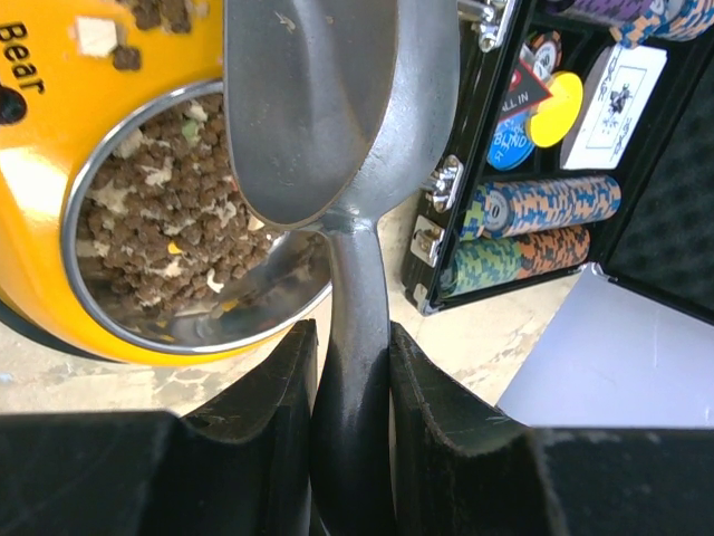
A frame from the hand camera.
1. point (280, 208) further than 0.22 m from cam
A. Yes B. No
B
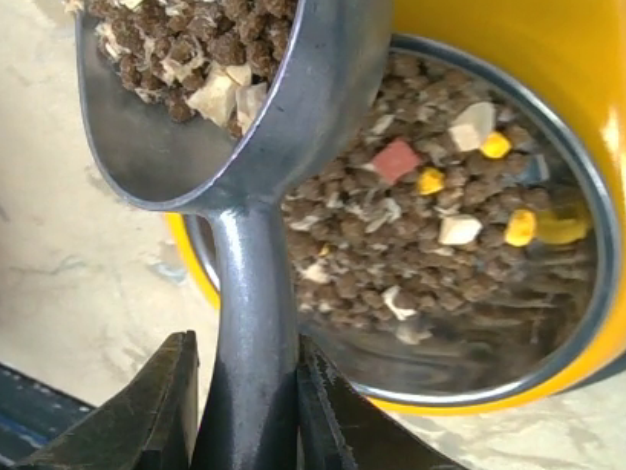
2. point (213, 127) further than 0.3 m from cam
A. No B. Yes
A
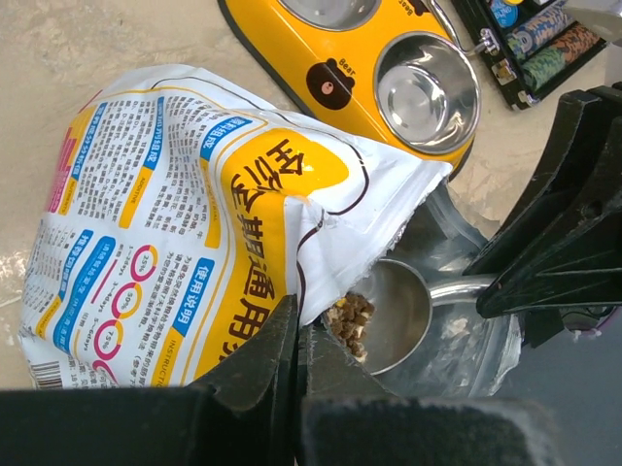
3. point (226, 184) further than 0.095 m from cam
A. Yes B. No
A
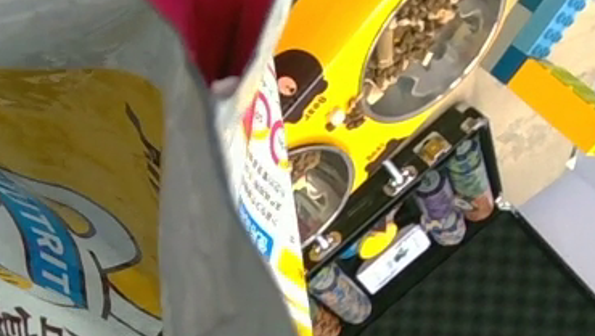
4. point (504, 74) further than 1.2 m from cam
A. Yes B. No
B
